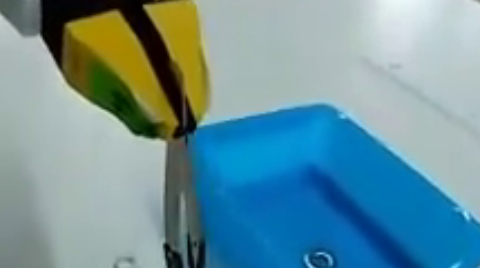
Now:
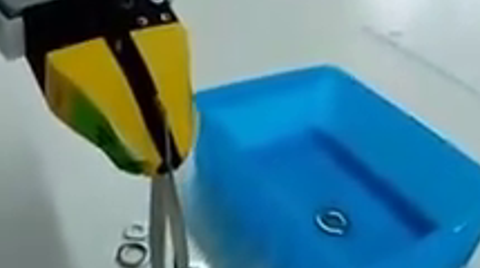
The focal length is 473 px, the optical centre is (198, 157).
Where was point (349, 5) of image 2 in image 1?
[350, 33]
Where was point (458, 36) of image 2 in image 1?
[457, 69]
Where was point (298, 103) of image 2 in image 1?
[293, 139]
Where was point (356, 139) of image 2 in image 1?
[348, 177]
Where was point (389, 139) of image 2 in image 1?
[381, 180]
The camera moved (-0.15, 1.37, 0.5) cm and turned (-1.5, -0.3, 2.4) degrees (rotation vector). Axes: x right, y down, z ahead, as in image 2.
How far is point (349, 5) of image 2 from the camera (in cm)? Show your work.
Same point in image 1: (350, 33)
Lens distortion: too large to triangulate
Depth ≈ 62.5 cm
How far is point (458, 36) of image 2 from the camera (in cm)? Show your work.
Same point in image 1: (457, 69)
Lens distortion: too large to triangulate
Depth ≈ 55.0 cm
